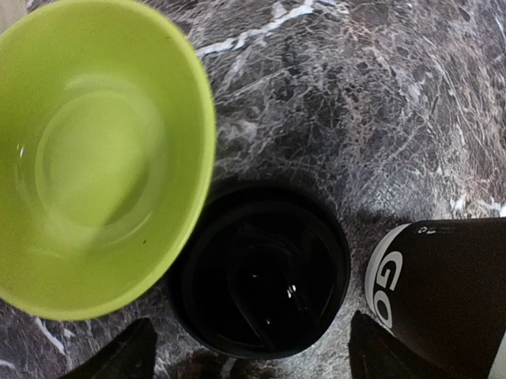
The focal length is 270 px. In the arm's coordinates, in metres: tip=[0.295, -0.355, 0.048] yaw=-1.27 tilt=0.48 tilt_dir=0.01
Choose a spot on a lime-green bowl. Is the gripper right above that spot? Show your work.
Lime-green bowl: at (96, 151)
Going straight down, the gripper lands at: (247, 319)
Gap right in the picture ≈ -0.067 m
Gap up in the picture ≈ 0.074 m
Picture right, in the arm's axes = (cos(yaw), sin(yaw)) = (cos(-1.27), sin(-1.27)) = (0.296, -0.955)
Picture up, in the arm's axes = (-sin(yaw), cos(yaw)) = (0.955, 0.296)
Move = gap right * picture right + gap up * picture up = -0.067 * (0.296, -0.955) + 0.074 * (0.955, 0.296) = (0.051, 0.086) m
Goal = tip + move = (0.295, -0.355) + (0.051, 0.086) = (0.346, -0.269) m
Length of the move = sqrt(0.051^2 + 0.086^2) = 0.100 m
Lined up (within 0.02 m)? 0.100 >= 0.02, so no
